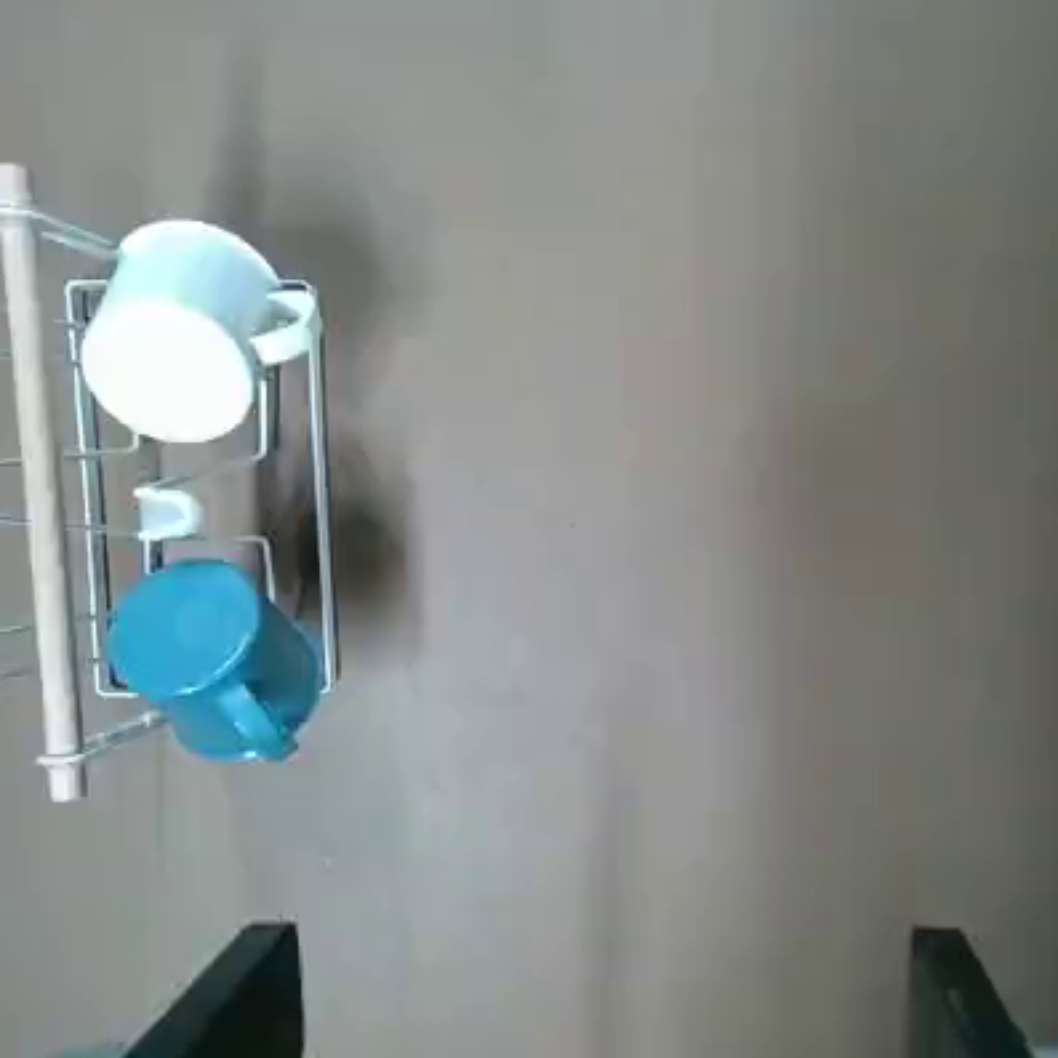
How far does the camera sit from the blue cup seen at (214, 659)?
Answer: ~42.4cm
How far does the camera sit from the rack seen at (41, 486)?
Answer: ~40.3cm
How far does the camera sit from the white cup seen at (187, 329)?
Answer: ~40.5cm
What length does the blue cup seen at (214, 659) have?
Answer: ~9.2cm
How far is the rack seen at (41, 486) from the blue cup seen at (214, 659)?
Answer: ~9.4cm
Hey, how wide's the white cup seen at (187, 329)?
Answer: ~9.3cm
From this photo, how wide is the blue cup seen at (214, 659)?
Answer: ~6.2cm
